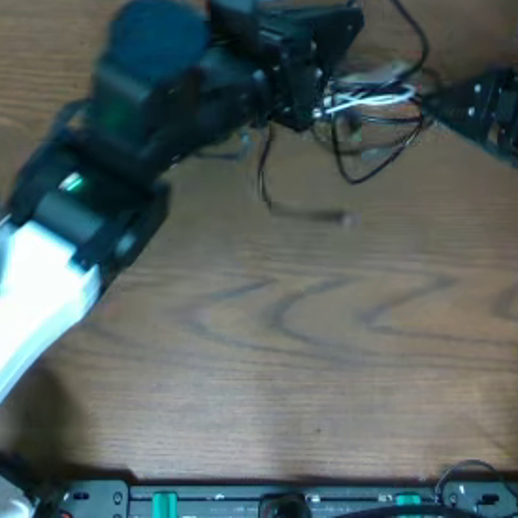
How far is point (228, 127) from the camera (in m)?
0.562
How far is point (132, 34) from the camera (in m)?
0.475
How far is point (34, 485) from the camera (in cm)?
71.1
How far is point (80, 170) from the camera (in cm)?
51.1
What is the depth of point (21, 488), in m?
0.685
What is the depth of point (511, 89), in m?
0.707
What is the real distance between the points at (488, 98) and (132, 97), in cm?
37.4
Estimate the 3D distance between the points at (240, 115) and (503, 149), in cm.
28.8
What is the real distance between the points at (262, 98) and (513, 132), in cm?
24.8
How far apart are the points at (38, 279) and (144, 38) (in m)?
0.145
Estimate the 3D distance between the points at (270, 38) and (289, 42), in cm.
1.7
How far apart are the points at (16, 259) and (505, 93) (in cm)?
44.4
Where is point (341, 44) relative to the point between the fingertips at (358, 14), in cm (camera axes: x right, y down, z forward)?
-1.4, 2.4, -1.3
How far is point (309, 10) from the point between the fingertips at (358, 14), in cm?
4.4
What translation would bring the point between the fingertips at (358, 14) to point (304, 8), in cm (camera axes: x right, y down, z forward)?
-4.2, 0.1, -2.5
